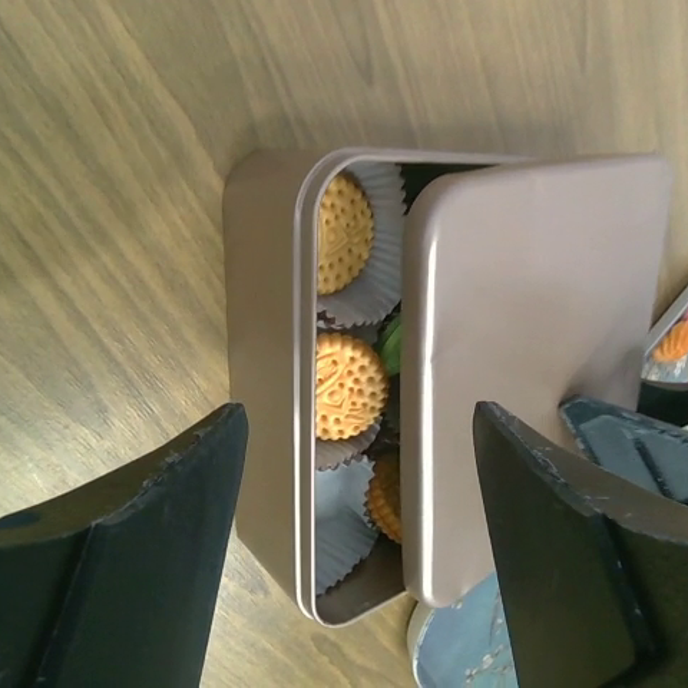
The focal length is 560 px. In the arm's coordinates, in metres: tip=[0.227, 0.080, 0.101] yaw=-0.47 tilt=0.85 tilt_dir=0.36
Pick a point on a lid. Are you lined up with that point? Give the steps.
Lid: pixel (533, 257)
Spot straight below the gripper: (240, 352)
Offset right in the picture: about 0.104 m
Offset up in the picture: about 0.031 m
Picture right, in the arm's axes = (cos(yaw), sin(yaw)) = (cos(-0.47), sin(-0.47)) = (0.892, -0.453)
Picture up, in the arm's axes = (-sin(yaw), cos(yaw)) = (0.453, 0.892)
Move = offset right * picture right + offset up * picture up = 0.104 * (0.892, -0.453) + 0.031 * (0.453, 0.892) = (0.107, -0.019) m
New position = tip + move = (0.227, 0.080) + (0.107, -0.019) = (0.334, 0.061) m
Distance to move = sqrt(0.107^2 + (-0.019)^2) = 0.109 m
Lined up (within 0.02 m)? 0.109 >= 0.02, so no
